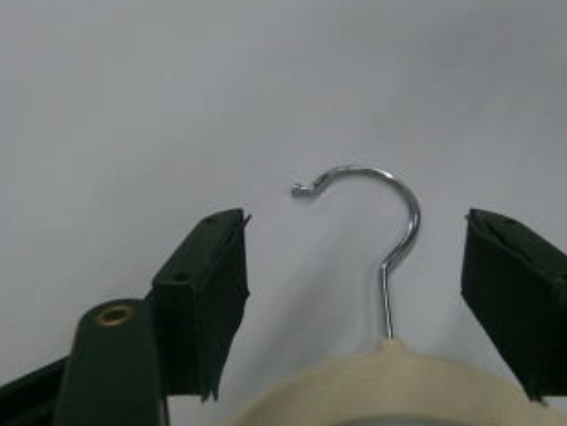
**Question:** How far is the chrome hook at [415, 221] from where the picture was taken, in m?
**Answer:** 0.164 m.

**Question:** Is pixel [120, 107] nearer to the point the photo was taken from than pixel [402, 353]?
**Answer:** No

**Question:** What's the range from the camera to pixel [243, 15], in m?
**Answer:** Estimated at 0.245 m.

**Question:** From this vantage point, how far off is pixel [72, 280], in m?
**Answer:** Depth: 0.157 m.

